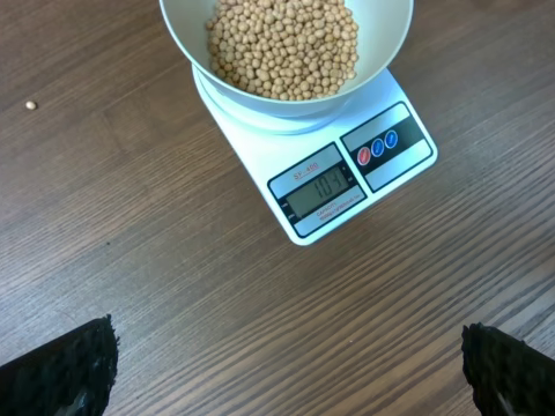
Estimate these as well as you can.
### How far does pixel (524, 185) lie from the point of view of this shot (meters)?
Around 0.340 meters.

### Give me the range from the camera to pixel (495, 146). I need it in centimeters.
Its depth is about 34.4 centimeters.

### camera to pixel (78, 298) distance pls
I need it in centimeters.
Looks like 31.1 centimeters.

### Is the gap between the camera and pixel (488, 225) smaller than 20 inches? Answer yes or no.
yes

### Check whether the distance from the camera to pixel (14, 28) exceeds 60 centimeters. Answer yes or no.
no

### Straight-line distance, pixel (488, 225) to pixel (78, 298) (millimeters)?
Straight line: 360 millimeters.

